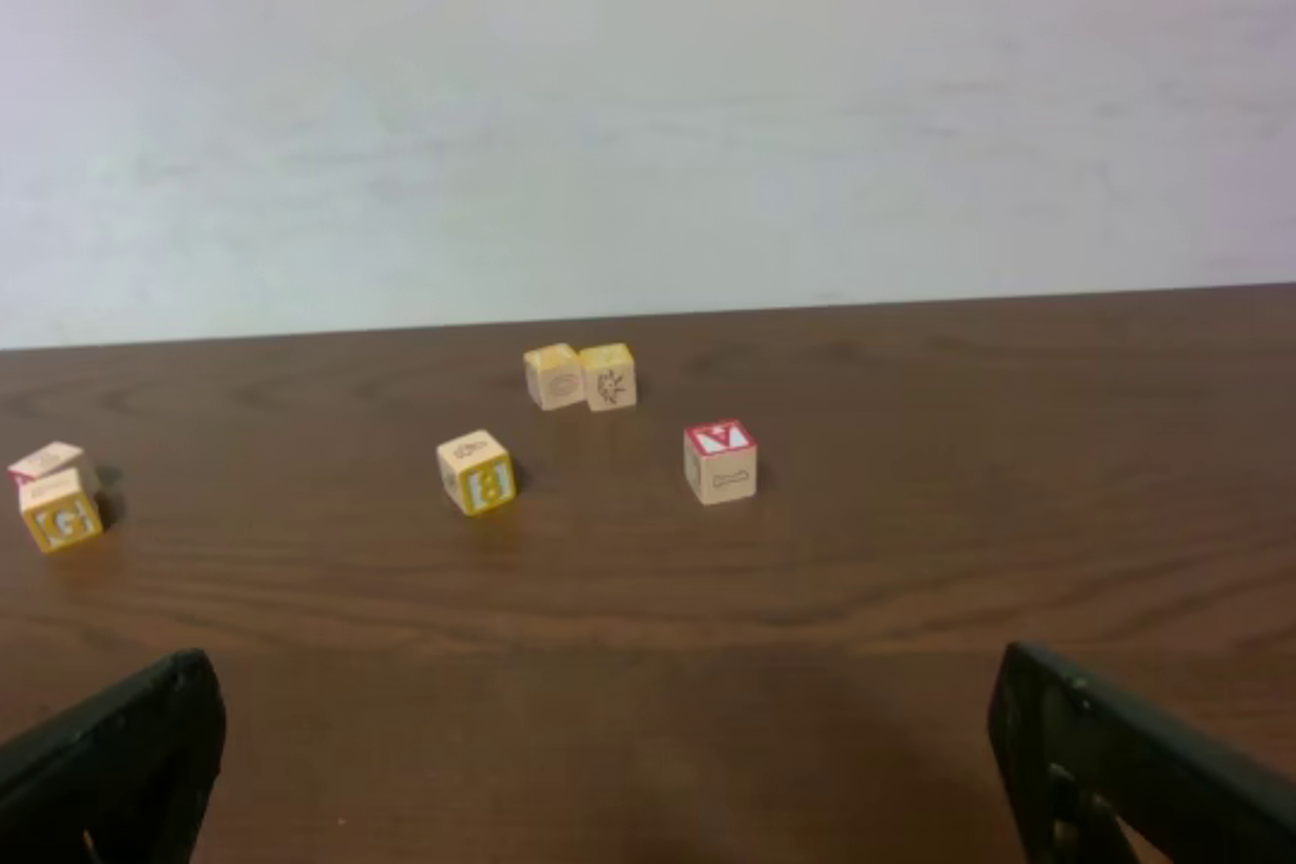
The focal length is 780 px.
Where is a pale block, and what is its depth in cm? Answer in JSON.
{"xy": [61, 514], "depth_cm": 41.5}
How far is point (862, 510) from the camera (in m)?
0.38
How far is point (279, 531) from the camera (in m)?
0.41
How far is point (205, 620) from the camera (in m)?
0.36
